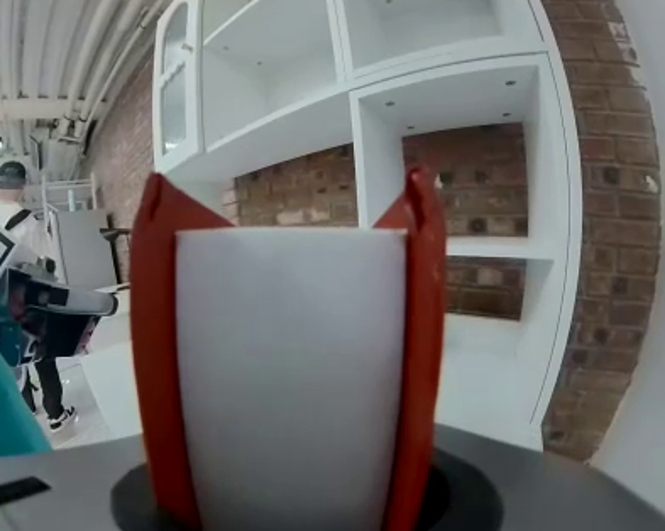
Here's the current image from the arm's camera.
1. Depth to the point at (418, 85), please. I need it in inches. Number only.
12.9
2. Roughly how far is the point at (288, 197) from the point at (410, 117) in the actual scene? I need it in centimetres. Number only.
50.8
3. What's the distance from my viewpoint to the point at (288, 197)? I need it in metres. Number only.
0.856
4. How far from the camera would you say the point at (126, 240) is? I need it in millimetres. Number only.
1928
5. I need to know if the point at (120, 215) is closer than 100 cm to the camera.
no
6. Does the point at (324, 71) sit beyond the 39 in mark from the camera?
no
